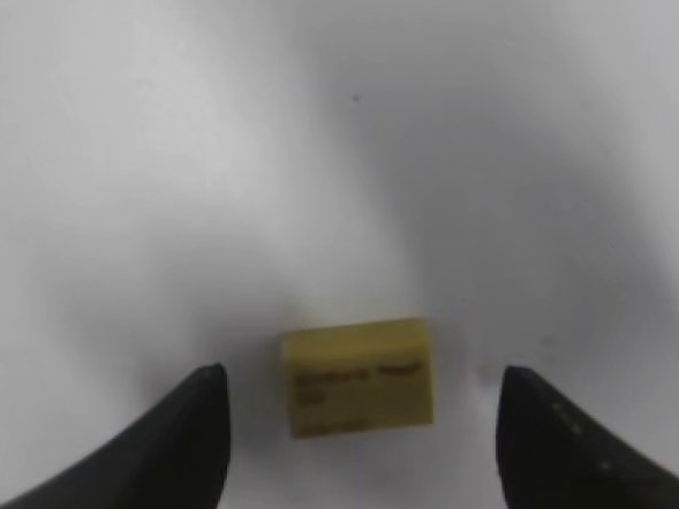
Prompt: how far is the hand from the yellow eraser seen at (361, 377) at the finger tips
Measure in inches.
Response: Roughly 0.4 in

